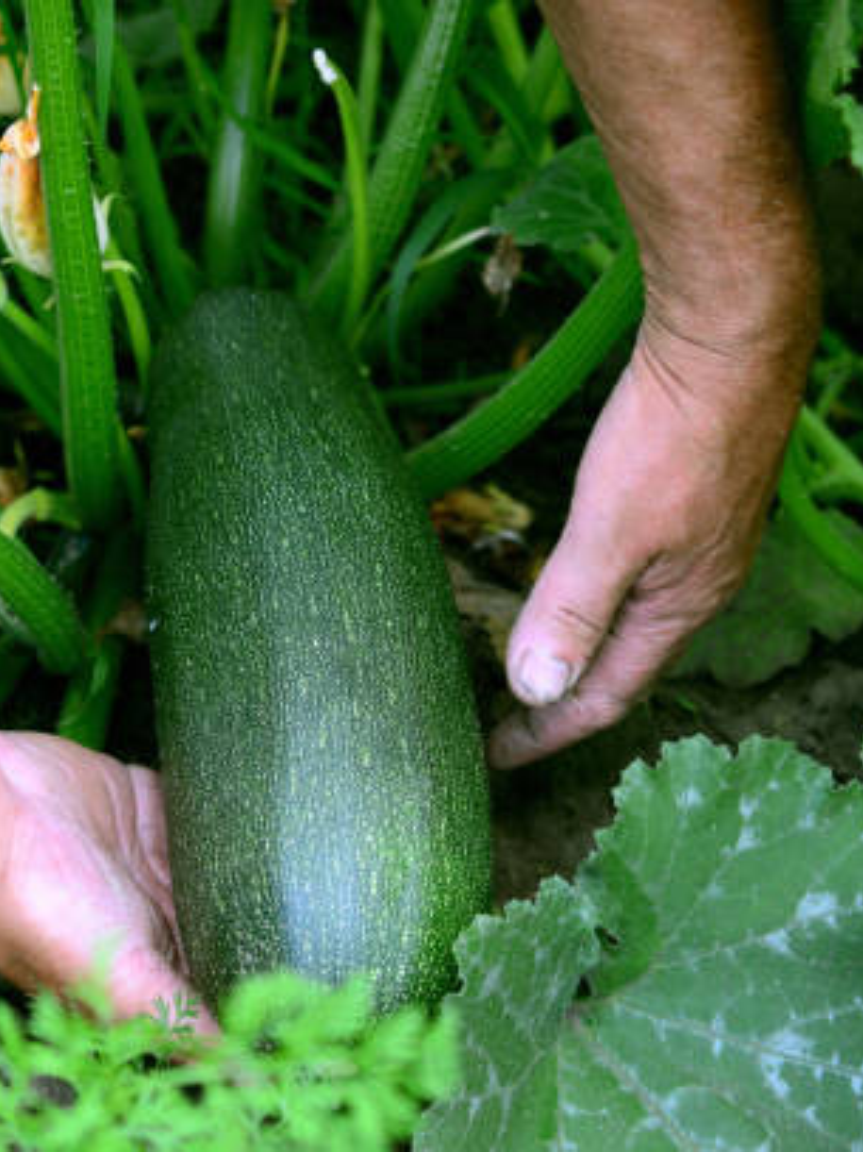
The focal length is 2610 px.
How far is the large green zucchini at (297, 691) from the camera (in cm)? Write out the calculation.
Edge pixels: (269, 292), (342, 982)
Real size ≈ 25.2 cm
Apparent size = sqrt((342 - 269)^2 + (982 - 292)^2) = 694 px
Distance from the camera = focal length * real size / apparent size = 2610 * 25.2 / 694 = 94.8 cm
